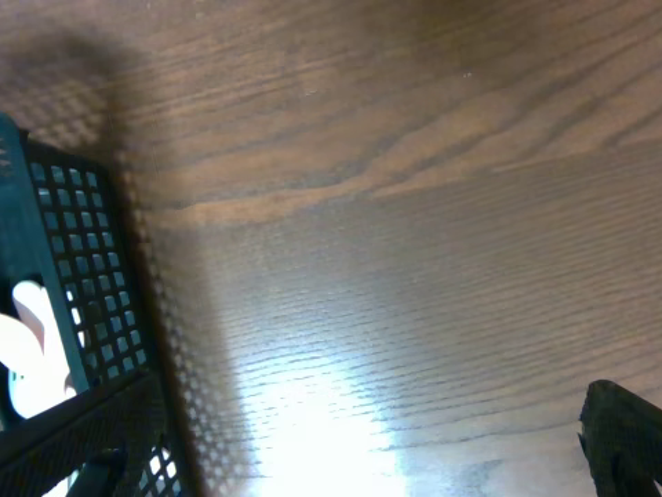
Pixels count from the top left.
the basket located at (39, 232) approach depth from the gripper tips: 0.11 m
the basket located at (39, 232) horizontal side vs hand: left
